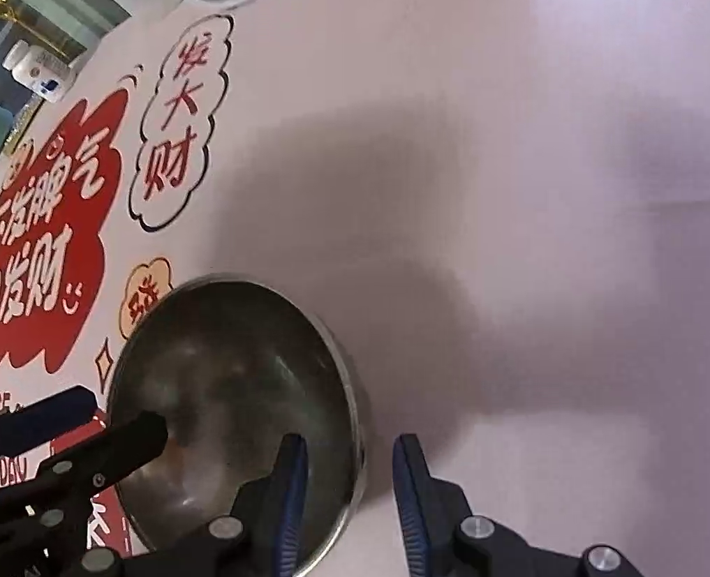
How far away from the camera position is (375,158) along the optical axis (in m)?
0.203

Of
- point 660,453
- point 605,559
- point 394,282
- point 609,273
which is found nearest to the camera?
point 605,559

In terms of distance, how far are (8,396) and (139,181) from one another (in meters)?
0.231

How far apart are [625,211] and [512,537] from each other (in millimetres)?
145

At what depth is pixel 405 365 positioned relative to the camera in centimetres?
16.8

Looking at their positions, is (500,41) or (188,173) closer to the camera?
(500,41)

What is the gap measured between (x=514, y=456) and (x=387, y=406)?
0.055 metres

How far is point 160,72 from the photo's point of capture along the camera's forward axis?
12.41 inches

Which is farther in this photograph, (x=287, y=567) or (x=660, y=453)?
(x=660, y=453)

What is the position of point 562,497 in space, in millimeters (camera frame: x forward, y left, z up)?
(132, -78, -76)

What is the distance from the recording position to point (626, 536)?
0.383 ft

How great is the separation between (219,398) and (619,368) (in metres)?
0.154

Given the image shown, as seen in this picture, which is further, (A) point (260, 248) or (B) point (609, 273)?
(A) point (260, 248)

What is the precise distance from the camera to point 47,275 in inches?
11.59

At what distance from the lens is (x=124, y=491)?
13.6 centimetres

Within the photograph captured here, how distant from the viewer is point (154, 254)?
242mm

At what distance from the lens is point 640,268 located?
145 mm

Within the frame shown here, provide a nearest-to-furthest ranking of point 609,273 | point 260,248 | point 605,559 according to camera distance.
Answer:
point 605,559
point 609,273
point 260,248

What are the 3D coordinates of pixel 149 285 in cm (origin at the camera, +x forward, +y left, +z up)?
(23.6, 12.4, 0.4)

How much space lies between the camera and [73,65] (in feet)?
1.440

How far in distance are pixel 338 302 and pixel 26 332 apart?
297 millimetres

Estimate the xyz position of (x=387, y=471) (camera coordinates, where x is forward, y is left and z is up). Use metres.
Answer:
(0.158, -0.013, -0.072)

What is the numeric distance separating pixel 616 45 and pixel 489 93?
0.087 m
